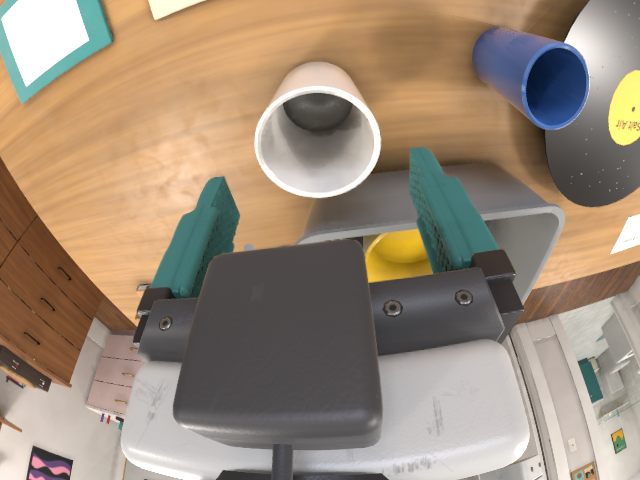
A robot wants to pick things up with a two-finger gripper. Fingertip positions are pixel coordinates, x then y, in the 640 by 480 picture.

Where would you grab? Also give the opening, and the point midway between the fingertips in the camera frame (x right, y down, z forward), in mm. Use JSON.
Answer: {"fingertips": [[515, 122], [552, 27]], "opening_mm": 90, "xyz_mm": [169, -129, 171]}

